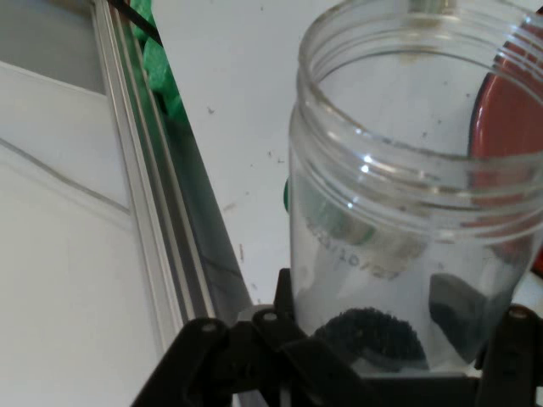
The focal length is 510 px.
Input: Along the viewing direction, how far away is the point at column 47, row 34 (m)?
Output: 0.904m
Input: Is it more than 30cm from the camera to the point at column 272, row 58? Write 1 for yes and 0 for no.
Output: 1
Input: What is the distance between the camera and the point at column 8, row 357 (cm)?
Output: 50.4cm
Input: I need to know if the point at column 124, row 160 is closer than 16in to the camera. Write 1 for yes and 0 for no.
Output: 0
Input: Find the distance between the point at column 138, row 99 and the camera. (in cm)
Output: 81.9cm
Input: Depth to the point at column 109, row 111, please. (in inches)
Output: 33.8in
